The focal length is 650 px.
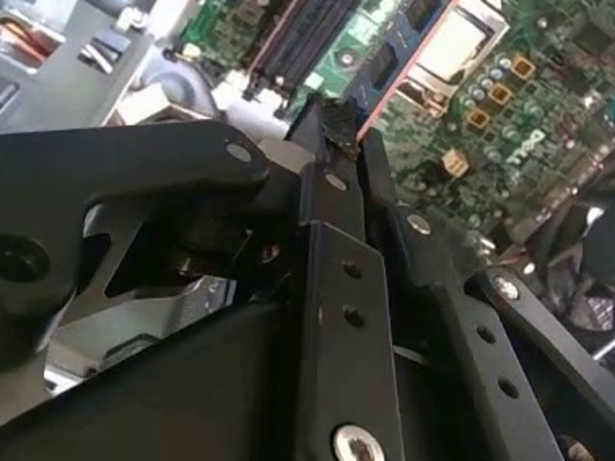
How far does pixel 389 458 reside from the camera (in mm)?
66

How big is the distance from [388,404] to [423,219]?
0.205ft

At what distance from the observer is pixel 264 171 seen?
4.41 inches

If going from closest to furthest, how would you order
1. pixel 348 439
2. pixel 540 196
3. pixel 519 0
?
pixel 348 439, pixel 519 0, pixel 540 196

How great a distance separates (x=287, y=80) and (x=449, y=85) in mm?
90

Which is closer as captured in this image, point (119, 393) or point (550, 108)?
point (119, 393)

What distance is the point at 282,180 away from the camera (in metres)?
0.12

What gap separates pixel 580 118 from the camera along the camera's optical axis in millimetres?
370

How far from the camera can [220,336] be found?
81mm

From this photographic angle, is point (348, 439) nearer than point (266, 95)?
Yes

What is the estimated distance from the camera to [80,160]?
0.290ft

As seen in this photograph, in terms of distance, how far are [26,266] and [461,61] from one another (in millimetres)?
309

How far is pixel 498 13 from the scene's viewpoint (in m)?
0.33

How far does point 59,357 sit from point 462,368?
24.1 centimetres

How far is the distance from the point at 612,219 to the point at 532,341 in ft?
0.77

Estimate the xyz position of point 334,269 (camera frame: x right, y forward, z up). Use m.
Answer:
(0.004, 0.091, -0.005)

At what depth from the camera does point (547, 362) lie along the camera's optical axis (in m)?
0.10

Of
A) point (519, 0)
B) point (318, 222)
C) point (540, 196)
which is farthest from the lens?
point (540, 196)

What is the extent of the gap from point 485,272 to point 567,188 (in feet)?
1.02

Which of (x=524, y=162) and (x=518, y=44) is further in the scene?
(x=524, y=162)

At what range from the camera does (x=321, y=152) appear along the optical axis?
0.14 metres

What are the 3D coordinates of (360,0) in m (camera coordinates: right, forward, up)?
(0.027, 0.322, 0.118)

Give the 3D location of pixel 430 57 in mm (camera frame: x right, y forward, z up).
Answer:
(67, 342, 94)
